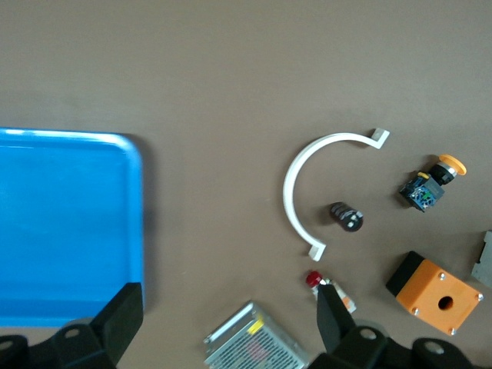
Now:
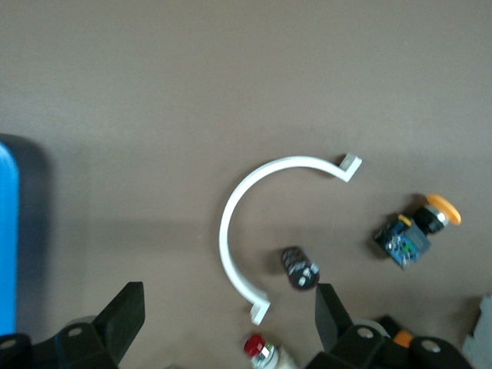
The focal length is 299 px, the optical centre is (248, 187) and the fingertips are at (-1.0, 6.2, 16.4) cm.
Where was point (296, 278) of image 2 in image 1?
[346, 222]
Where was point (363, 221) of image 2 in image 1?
[391, 179]
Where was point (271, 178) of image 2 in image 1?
[320, 151]
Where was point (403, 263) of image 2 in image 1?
[424, 207]
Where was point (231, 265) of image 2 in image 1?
[295, 218]
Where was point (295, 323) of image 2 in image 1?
[343, 261]
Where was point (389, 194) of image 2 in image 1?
[410, 157]
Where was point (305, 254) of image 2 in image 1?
[349, 206]
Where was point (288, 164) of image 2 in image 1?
[333, 139]
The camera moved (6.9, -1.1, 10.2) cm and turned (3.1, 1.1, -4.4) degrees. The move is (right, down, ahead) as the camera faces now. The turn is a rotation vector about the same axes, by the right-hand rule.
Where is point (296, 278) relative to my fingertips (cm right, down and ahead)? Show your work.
In image 1: (346, 222)
Lens distortion: small
Without the rotation = (346, 222) rotated by (-3.1, -1.1, 4.4) degrees = (337, 245)
Shift in x = 337 - 296 = 41 px
Pixels from centre = 337 - 248 = 89 px
Depth = (focal length · move right - pixels from centre · move ahead) / shift = (299 · 6.9 - 89 · 10.2) / 41 = (2063.1 - 907.8) / 41 = 1155.3 / 41 = 28.2 cm
Right of the camera = (x - centre x) · depth / focal length = (296 - 248) · 28.2 / 299 = 4.5 cm
Down from the camera = (y - centre y) · depth / focal length = (278 - 187) · 28.2 / 299 = 8.6 cm
Offset = (right, down, depth) - fingertips = (4.5, 8.6, 28.2) - (-1.0, 6.2, 16.4) = (5.5, 2.4, 11.8) cm
Between the fingers? no
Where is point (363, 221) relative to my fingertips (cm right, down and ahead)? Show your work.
In image 1: (391, 179)
Lens distortion: small
Without the rotation = (391, 179) rotated by (-3.1, -1.1, 4.4) degrees = (384, 206)
Shift in x = 384 - 363 = 21 px
Pixels from centre = 384 - 248 = 136 px
Depth = (focal length · move right - pixels from centre · move ahead) / shift = (299 · 6.9 - 136 · 10.2) / 21 = (2063.1 - 1387.2) / 21 = 675.9 / 21 = 32.2 cm
Right of the camera = (x - centre x) · depth / focal length = (363 - 248) · 32.2 / 299 = 12.4 cm
Down from the camera = (y - centre y) · depth / focal length = (221 - 187) · 32.2 / 299 = 3.7 cm
Offset = (right, down, depth) - fingertips = (12.4, 3.7, 32.2) - (-1.0, 6.2, 16.4) = (13.4, -2.5, 15.8) cm
Between the fingers? no
